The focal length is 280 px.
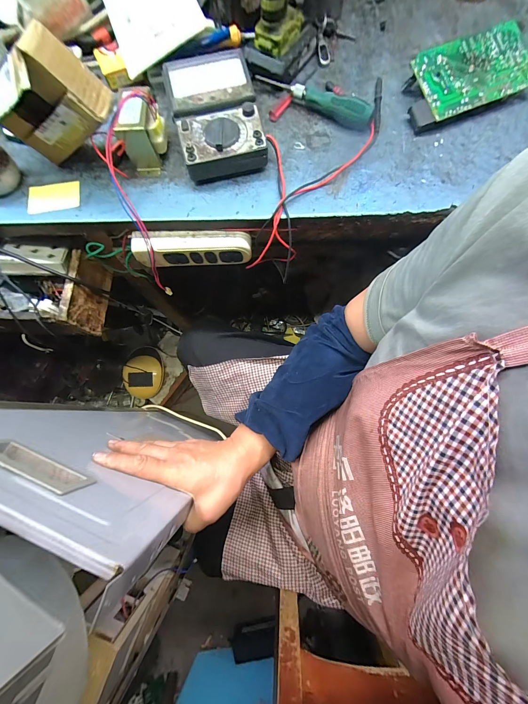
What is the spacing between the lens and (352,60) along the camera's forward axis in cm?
43.6

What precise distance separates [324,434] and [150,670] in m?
1.210

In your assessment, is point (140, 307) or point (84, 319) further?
point (140, 307)

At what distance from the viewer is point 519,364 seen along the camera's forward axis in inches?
6.28

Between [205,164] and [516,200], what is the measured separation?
329mm

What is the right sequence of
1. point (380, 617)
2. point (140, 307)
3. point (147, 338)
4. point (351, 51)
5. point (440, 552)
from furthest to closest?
point (147, 338), point (140, 307), point (351, 51), point (380, 617), point (440, 552)

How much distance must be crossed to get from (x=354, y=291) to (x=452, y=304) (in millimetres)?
849

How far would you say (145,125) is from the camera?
13.69 inches

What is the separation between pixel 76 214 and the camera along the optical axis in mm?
377

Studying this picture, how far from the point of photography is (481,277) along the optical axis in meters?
0.190

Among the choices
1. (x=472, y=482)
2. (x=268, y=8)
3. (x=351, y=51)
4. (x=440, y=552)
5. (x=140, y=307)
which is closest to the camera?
(x=472, y=482)

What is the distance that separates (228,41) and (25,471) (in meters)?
0.637

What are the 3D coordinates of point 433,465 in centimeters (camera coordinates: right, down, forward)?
(11.3, 7.5, 18.3)

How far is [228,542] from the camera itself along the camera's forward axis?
52.4 cm

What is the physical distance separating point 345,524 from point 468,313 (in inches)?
8.68

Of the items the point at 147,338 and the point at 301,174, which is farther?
the point at 147,338

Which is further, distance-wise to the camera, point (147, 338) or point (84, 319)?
point (147, 338)

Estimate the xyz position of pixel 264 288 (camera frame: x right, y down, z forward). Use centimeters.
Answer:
(0.3, -25.3, 109.4)

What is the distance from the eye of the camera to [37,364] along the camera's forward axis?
3.248 feet

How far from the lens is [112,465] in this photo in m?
0.298

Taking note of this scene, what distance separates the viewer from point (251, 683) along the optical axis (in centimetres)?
75.9

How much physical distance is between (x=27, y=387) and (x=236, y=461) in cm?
107.8

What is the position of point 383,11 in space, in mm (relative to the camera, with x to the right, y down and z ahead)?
(204, -580, 469)
